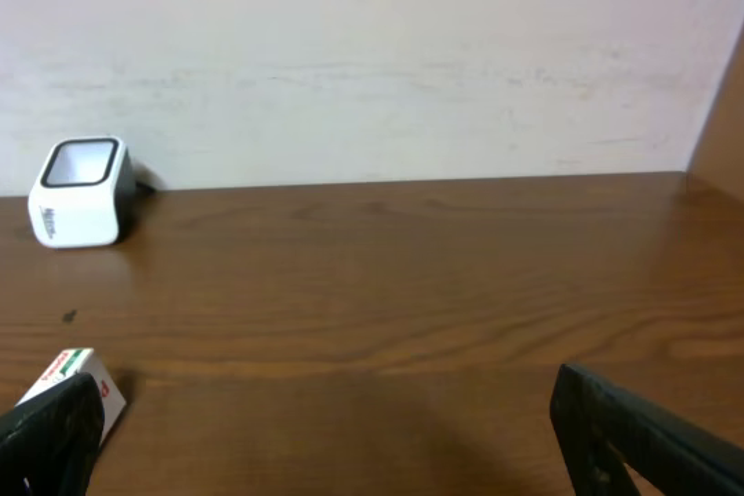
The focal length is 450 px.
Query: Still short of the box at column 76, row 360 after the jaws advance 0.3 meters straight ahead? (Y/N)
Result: N.
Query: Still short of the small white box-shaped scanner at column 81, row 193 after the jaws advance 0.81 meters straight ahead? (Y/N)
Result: N.
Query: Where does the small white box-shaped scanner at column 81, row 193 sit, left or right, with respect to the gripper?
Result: Left.
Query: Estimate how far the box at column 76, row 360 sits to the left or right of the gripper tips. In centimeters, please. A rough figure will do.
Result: Left 15 centimeters.
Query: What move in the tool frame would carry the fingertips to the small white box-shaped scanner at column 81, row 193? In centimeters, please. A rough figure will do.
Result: Left 25 centimeters, down 7 centimeters, forward 37 centimeters.
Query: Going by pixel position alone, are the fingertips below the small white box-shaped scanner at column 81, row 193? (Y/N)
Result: Y.
